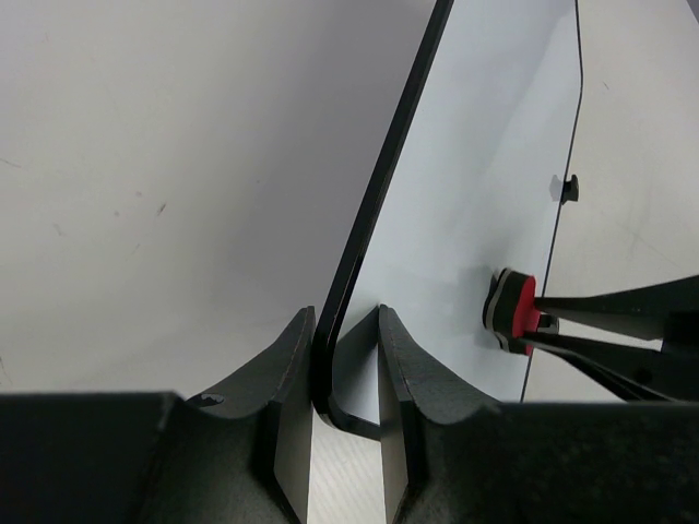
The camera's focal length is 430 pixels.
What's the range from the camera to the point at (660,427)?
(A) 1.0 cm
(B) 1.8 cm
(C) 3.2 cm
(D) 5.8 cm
C

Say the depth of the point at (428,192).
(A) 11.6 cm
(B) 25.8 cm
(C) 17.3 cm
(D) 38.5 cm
C

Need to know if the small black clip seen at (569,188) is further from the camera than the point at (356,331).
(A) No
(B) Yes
B

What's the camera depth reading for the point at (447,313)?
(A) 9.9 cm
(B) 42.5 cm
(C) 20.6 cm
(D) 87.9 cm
C

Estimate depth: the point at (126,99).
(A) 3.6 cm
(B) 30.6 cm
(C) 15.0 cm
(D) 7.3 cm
B

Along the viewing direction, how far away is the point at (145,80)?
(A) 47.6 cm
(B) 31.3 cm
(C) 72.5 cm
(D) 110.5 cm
B

